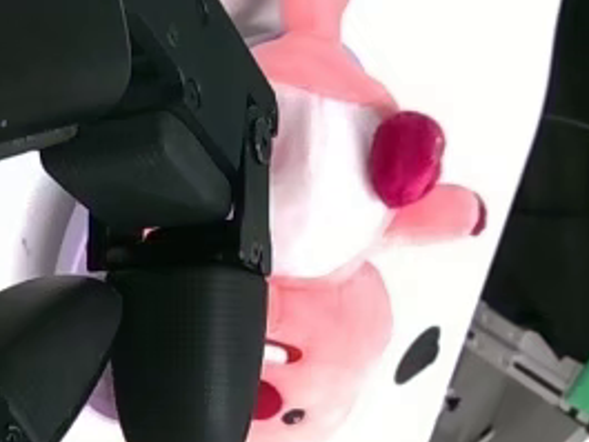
How far off is the point at <194, 376> from whoever took this picture? Answer in a sentence.
Answer:
The point at <194, 376> sits about 0.132 m away.
How far off is the point at <207, 405> from whoever took this picture? Answer in a sentence.
Answer:
The point at <207, 405> sits about 0.132 m away.
How far off is the point at <578, 425> from whoever took this picture? Answer in a sentence.
Answer:
The point at <578, 425> sits about 1.206 m away.
How far off is the point at <312, 229> from whoever took this picture? Answer in a sentence.
Answer:
The point at <312, 229> sits about 0.328 m away.
How far off is the point at <347, 438> from whoever took this picture? Answer in a sentence.
Answer:
The point at <347, 438> sits about 0.747 m away.
How far off is the point at <496, 49> from whoever took this picture? Answer in a sentence.
Answer:
The point at <496, 49> sits about 0.583 m away.
the depth at the point at <250, 174>? Answer in a sentence.
Answer:
That's 0.138 m.
